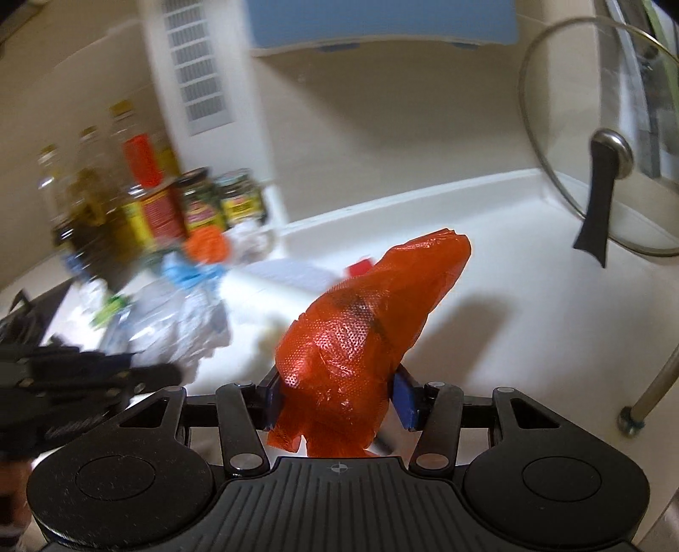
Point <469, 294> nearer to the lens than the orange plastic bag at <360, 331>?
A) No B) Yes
A
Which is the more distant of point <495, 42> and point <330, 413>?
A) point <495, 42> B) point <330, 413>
A
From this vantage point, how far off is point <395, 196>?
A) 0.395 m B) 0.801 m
A
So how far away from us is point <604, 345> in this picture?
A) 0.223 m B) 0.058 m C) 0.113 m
A
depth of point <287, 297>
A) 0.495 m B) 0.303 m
B
